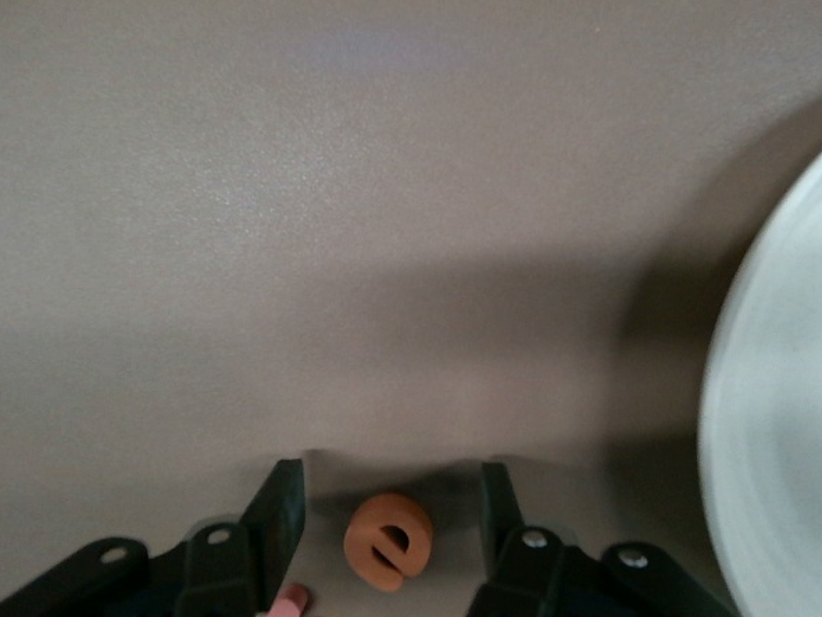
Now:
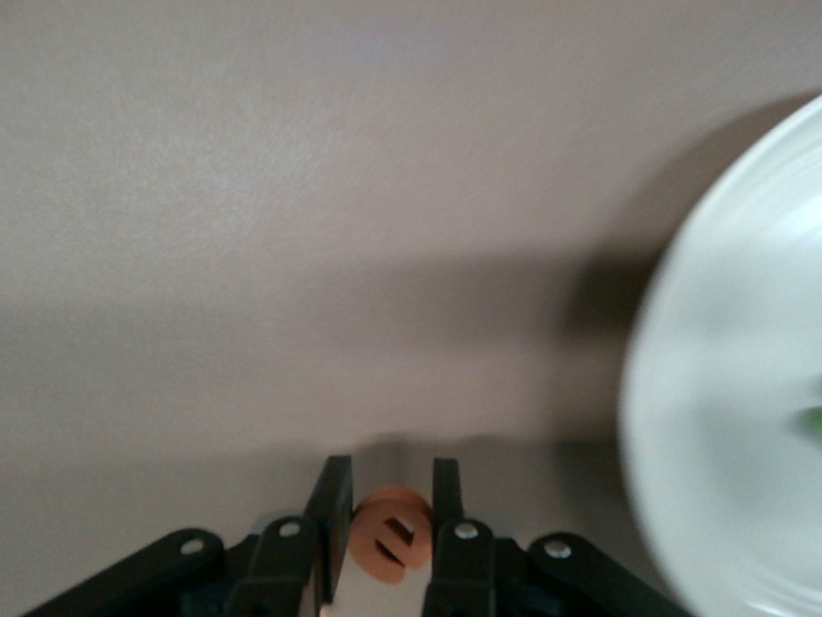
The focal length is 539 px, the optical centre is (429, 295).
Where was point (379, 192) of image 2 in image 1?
[401, 201]
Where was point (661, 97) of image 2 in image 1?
[717, 81]
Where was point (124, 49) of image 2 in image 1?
[114, 55]
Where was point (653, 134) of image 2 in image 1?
[709, 122]
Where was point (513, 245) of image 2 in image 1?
[554, 255]
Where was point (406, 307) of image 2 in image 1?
[435, 330]
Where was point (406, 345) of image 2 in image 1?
[436, 372]
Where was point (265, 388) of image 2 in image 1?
[280, 426]
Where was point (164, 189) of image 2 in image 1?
[162, 208]
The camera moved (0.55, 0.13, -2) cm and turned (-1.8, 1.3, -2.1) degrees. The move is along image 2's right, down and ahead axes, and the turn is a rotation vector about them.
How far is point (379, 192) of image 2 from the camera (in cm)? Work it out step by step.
In image 1: (401, 201)
Lens distortion: small
Without the rotation = (401, 201) rotated by (1.8, -1.3, 2.1) degrees = (392, 182)
Disparity in x = 392 - 379 = 13 px
Pixels from centre = 392 - 429 = -37 px
Depth = (focal length * move right - pixels from centre * move ahead) / disparity = (539 * 0.55 - (-37) * (-2)) / 13 = (296.45 - 74) / 13 = 222.45 / 13 = 17.1 cm
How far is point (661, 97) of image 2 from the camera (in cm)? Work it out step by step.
In image 1: (717, 81)
Lens distortion: small
Without the rotation = (717, 81) rotated by (1.8, -1.3, 2.1) degrees = (713, 74)
Disparity in x = 713 - 661 = 52 px
Pixels from centre = 713 - 429 = 284 px
Depth = (focal length * move right - pixels from centre * move ahead) / disparity = (539 * 0.55 - 284 * (-2)) / 52 = (296.45 - (-568)) / 52 = 864.45 / 52 = 16.6 cm
